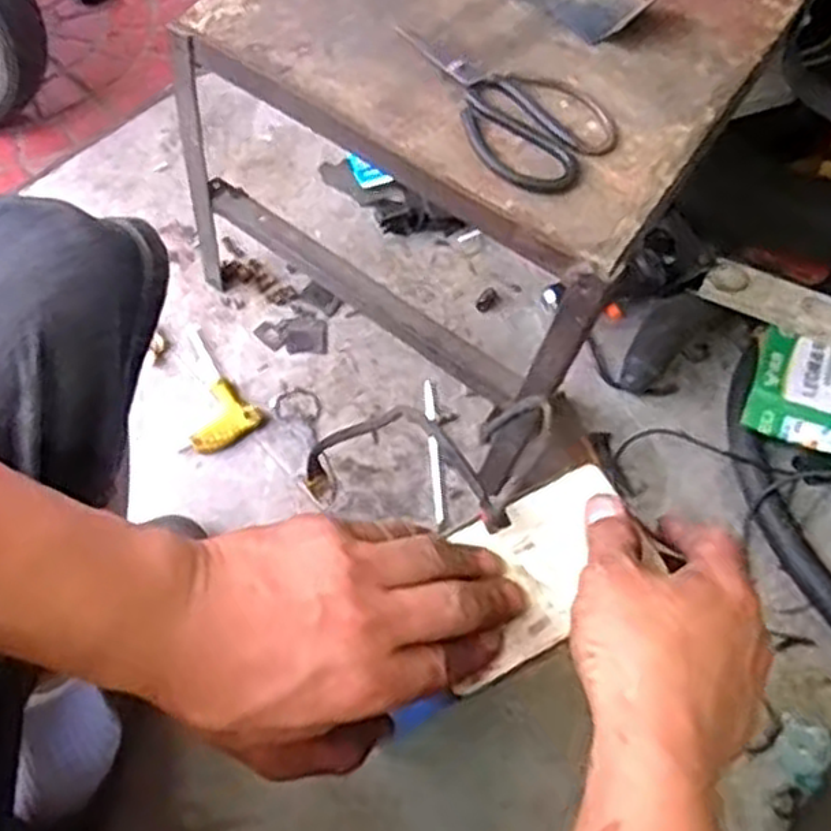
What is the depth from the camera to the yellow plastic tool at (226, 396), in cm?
89.5
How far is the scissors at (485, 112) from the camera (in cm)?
60.8
